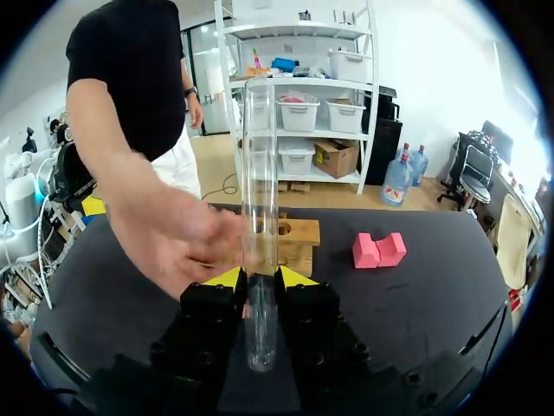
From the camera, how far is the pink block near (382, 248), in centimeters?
24.6 cm
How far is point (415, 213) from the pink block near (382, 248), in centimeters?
18.6 cm
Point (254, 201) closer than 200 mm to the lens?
Yes
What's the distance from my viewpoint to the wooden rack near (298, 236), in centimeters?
20.4 cm
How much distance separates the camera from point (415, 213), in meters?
0.324 m
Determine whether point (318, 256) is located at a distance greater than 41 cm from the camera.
No
